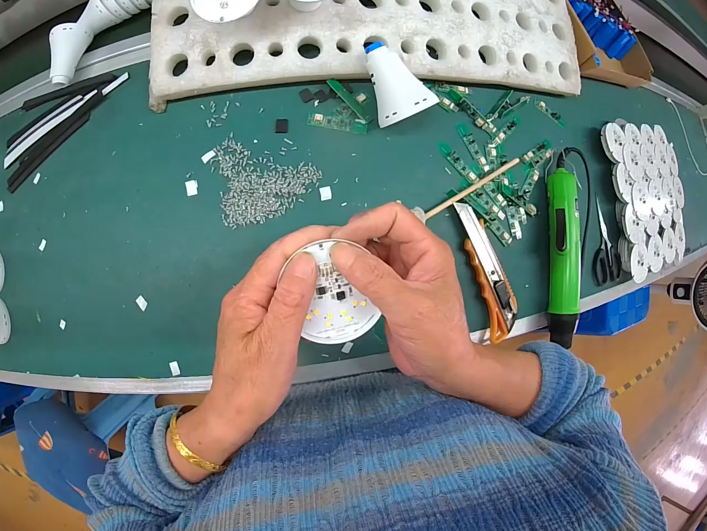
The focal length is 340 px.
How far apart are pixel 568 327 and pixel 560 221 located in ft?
0.438

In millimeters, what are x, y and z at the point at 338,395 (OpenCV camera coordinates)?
(-12, 115, 283)

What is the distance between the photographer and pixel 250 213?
323 mm

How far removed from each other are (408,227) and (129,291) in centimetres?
29.5

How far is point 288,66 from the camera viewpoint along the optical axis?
295 millimetres

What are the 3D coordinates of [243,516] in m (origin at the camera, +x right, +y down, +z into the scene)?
(-0.062, 0.151, 0.151)

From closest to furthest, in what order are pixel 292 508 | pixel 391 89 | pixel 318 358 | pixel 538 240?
pixel 292 508 < pixel 391 89 < pixel 318 358 < pixel 538 240

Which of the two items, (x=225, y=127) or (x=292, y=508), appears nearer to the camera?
(x=292, y=508)

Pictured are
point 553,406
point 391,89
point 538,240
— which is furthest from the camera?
point 538,240

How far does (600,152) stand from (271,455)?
590 mm

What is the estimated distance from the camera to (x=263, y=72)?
0.962ft

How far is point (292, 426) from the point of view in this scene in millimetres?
223

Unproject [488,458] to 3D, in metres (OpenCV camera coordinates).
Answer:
(0.088, 0.126, 0.181)

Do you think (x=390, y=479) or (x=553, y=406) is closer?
(x=390, y=479)

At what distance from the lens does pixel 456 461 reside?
184mm

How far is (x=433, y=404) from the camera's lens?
0.762 feet

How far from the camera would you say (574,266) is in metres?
0.357

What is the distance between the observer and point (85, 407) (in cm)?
101.0

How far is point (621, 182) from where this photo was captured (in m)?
0.380

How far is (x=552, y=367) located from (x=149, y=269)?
0.402m

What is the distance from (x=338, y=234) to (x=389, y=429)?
0.465 ft

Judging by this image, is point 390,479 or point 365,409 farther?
point 365,409

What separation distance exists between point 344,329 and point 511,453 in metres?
0.146
